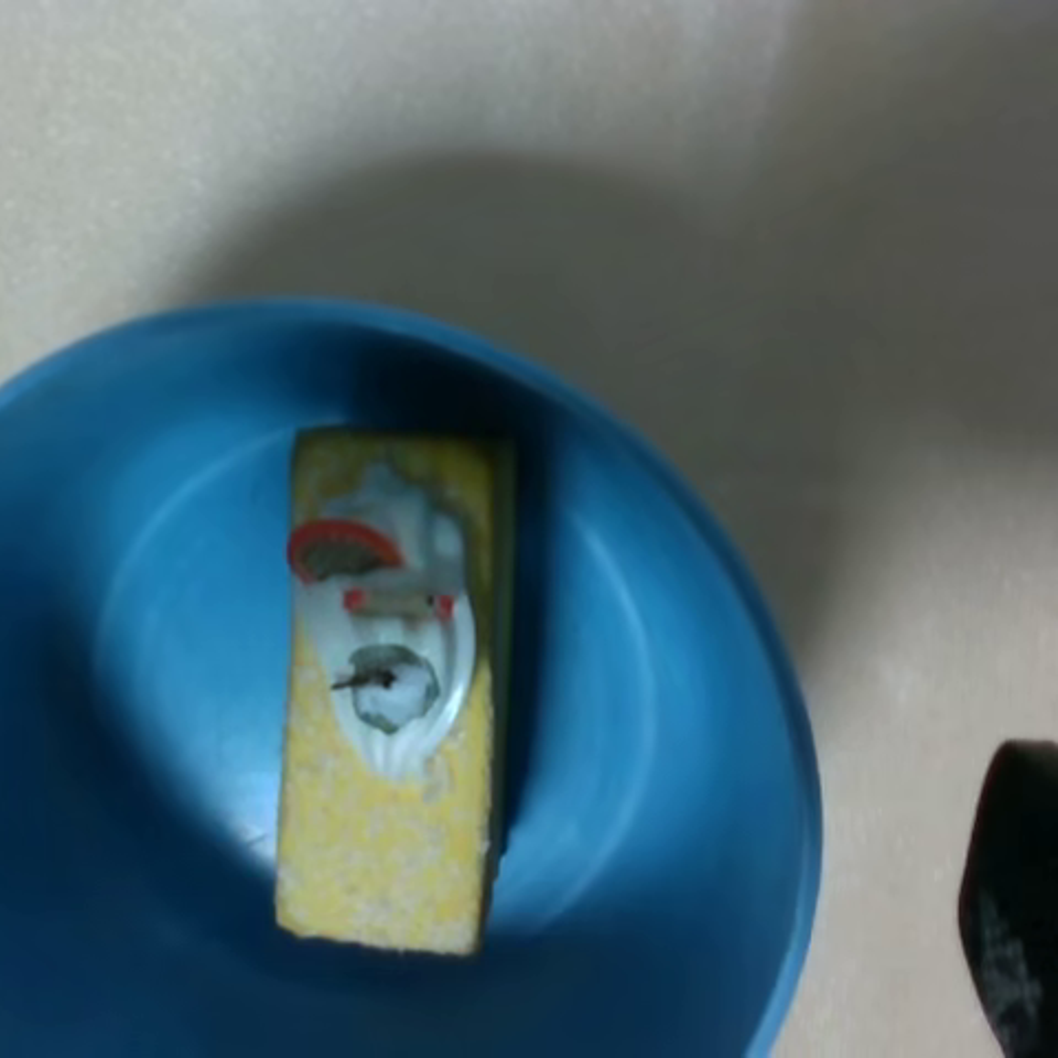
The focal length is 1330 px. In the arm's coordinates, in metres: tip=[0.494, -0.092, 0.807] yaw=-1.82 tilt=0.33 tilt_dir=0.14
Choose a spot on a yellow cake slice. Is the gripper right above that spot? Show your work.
Yellow cake slice: pixel (395, 695)
Going straight down, the gripper lands at: (430, 758)
Gap right in the image ~ -0.004 m
Gap up in the image ~ 0.007 m
Image right, in the arm's axes = (cos(yaw), sin(yaw)) = (cos(-1.82), sin(-1.82)) = (-0.247, -0.969)
Image up, in the arm's axes = (-sin(yaw), cos(yaw)) = (0.969, -0.247)
Move = gap right * image right + gap up * image up = -0.004 * (-0.247, -0.969) + 0.007 * (0.969, -0.247) = (0.008, 0.002) m
New position = tip + move = (0.494, -0.092) + (0.008, 0.002) = (0.502, -0.090) m
Distance to move = sqrt(0.008**2 + 0.002**2) = 0.008 m
Lined up (within 0.02 m)? 0.008 < 0.02, so yes
